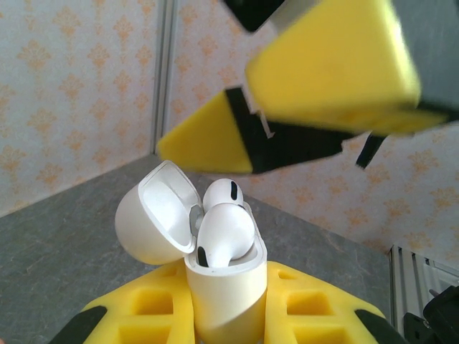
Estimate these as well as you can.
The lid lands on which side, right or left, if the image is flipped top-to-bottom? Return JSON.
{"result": "left"}
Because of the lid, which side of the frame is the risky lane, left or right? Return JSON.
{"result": "left"}
